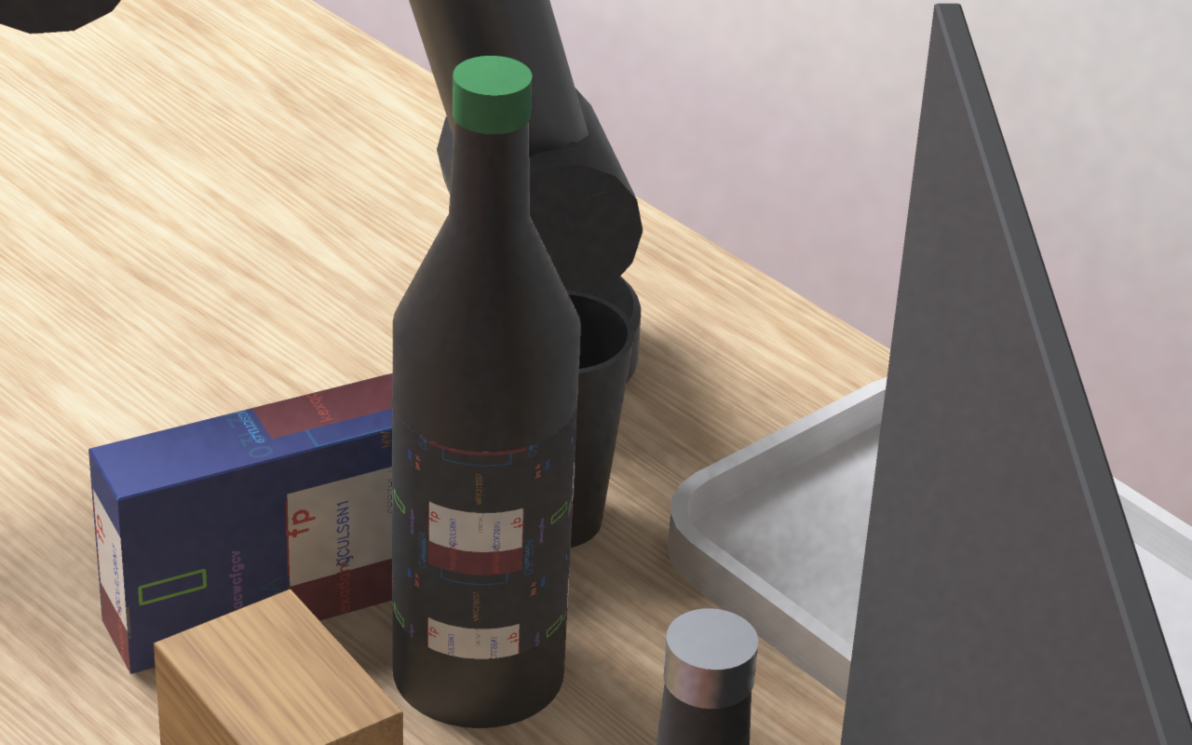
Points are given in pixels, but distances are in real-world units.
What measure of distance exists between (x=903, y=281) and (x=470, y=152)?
0.244 meters

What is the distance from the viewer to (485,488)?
1.131 metres

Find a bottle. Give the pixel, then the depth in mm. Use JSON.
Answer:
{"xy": [483, 432], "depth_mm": 1114}

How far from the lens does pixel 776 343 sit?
1452mm

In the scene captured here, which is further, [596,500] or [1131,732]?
[596,500]

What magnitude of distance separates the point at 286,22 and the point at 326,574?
1.821 feet

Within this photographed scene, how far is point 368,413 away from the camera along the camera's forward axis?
1.224m

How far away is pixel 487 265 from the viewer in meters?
1.089

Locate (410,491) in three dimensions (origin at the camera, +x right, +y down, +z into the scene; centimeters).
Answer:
(-7.6, 4.9, 114.9)

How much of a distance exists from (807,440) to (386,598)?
0.744 ft

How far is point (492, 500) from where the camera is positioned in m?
1.135

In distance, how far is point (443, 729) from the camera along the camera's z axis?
120.7 centimetres

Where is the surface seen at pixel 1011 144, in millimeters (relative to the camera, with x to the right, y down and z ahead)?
(222, -122, 1499)

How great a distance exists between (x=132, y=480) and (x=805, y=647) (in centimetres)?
30.4

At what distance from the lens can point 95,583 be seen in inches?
50.20

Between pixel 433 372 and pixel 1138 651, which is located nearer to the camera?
pixel 1138 651

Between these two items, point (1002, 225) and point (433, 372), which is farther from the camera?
point (433, 372)

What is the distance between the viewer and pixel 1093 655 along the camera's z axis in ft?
2.072
